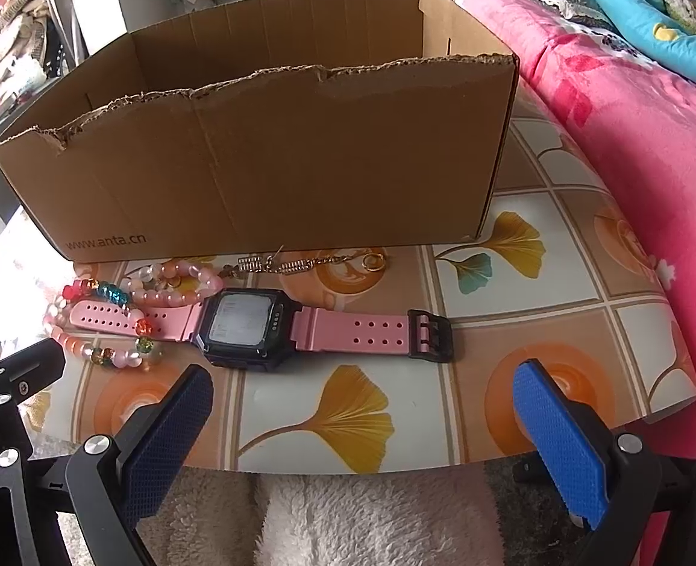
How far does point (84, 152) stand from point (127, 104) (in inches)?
1.76

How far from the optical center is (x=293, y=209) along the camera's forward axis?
18.9 centimetres

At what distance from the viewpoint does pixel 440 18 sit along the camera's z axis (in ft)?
0.711

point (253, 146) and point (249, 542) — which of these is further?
point (249, 542)

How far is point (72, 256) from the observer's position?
0.722 ft

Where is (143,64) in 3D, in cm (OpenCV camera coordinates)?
(-22.2, -23.0, 30.2)

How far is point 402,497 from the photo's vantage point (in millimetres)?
160

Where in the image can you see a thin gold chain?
[304, 264]

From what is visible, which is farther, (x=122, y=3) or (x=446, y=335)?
(x=122, y=3)

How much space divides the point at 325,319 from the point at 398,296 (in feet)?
0.138

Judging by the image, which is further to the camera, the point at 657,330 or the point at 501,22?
the point at 501,22

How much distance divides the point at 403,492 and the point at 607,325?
13.9 centimetres

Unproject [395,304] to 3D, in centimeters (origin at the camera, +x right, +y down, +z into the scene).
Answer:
(2.5, 1.1, 19.1)

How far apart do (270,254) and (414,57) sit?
0.258 metres

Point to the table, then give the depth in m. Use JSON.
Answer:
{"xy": [575, 240], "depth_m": 0.202}

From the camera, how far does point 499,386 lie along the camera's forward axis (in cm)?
15.8

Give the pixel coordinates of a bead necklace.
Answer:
(105, 325)

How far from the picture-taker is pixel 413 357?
0.171 metres

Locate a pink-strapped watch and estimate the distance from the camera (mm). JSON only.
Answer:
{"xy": [249, 328], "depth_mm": 171}

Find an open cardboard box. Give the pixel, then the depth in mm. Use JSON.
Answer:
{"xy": [267, 168], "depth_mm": 167}

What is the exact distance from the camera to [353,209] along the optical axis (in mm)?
190

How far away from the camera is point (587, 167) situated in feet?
0.810
